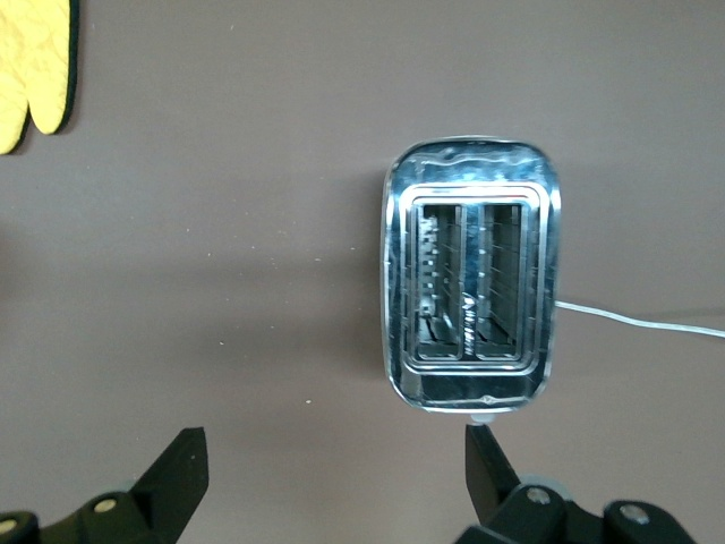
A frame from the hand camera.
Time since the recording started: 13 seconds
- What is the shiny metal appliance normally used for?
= It is used for toasting slices of bread.
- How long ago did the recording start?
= 13 seconds ago
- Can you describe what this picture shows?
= A shiny metal two-slot toaster with a white cord sits on a plain grey-brown surface, with part of a yellow item with dark edging at the upper left and black gripper fingers at the bottom.
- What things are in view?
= A toaster with a white cord, part of a yellow item with dark edging, some crumb-like specks, and black gripper fingers.
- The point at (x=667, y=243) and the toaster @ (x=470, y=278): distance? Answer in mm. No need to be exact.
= 335
